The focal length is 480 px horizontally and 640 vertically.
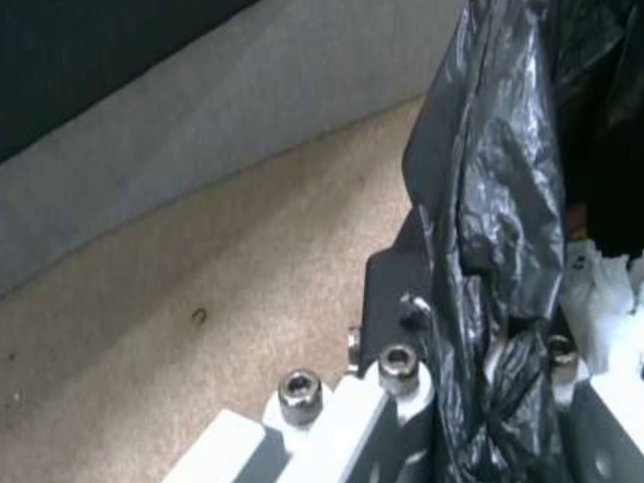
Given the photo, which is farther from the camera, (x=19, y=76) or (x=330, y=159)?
(x=330, y=159)

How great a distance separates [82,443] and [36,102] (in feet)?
0.780

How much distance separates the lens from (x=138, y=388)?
1.598 ft

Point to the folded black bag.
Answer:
[489, 288]

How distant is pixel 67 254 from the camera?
578mm

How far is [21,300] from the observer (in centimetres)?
56.5

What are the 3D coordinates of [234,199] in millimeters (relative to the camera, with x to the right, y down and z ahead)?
(-101, -37, 584)

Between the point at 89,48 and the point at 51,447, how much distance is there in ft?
0.926

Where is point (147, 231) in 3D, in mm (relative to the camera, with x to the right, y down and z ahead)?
(-200, -9, 583)

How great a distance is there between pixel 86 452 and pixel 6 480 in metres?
0.073

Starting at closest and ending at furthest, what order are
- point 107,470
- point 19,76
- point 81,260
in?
point 19,76, point 107,470, point 81,260

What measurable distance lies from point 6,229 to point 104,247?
93 mm

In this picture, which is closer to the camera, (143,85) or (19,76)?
(19,76)

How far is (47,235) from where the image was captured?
54.6cm

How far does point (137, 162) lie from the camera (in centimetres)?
53.6

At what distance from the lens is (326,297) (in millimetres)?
492

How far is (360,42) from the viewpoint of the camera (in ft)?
1.744

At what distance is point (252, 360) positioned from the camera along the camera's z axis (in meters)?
0.477
